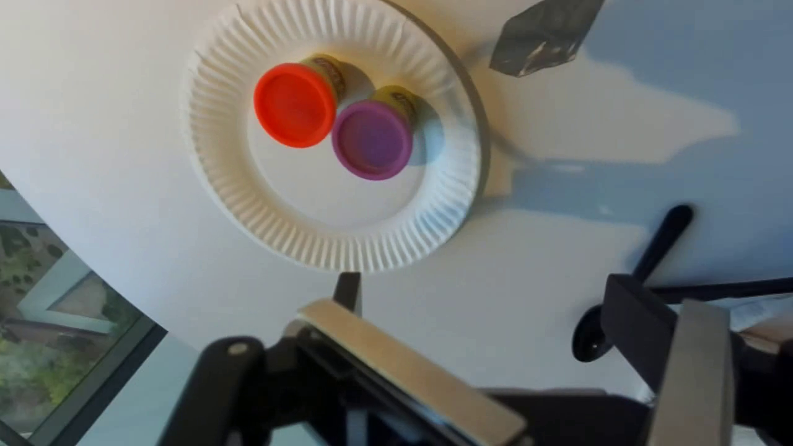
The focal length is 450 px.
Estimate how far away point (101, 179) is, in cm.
41.5
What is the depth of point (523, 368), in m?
0.443
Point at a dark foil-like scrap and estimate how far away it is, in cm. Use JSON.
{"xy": [547, 37], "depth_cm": 27.1}
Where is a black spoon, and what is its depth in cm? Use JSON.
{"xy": [658, 249], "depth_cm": 32.5}
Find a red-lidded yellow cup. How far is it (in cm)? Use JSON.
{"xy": [296, 103], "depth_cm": 27.1}
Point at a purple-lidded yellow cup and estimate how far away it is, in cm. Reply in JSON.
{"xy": [374, 137], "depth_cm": 27.5}
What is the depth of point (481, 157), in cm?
31.0
